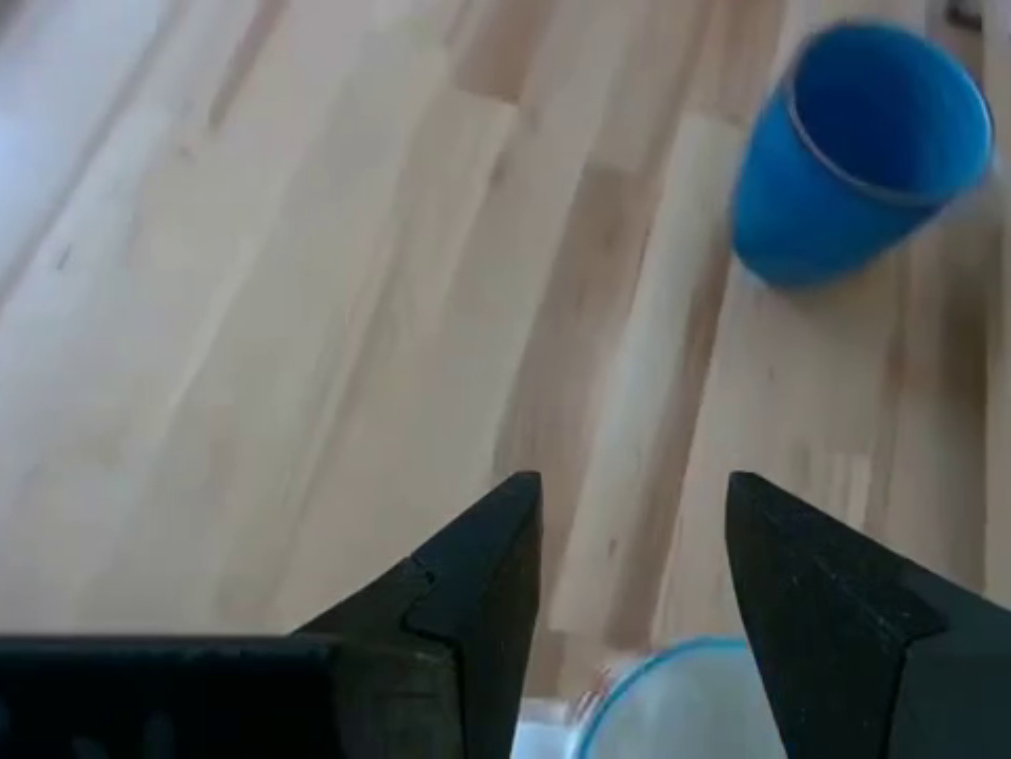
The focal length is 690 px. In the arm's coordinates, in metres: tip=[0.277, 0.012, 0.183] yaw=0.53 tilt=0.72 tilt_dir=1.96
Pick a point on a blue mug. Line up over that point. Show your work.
Blue mug: at (868, 148)
Spot straight below the gripper: (552, 592)
Offset right in the picture ≈ 0.143 m
Offset up in the picture ≈ 0.197 m
Picture right, in the arm's axes = (cos(yaw), sin(yaw)) = (cos(0.53), sin(0.53)) = (0.863, 0.506)
Picture up, in the arm's axes = (-sin(yaw), cos(yaw)) = (-0.506, 0.863)
Move = offset right × picture right + offset up × picture up = 0.143 × (0.863, 0.506) + 0.197 × (-0.506, 0.863) = (0.024, 0.242) m
New position = tip + move = (0.277, 0.012) + (0.024, 0.242) = (0.301, 0.254) m
Length of the move = √(0.024² + 0.242²) = 0.243 m
Lined up already (within 0.02 m)? 0.243 ≥ 0.02, so no
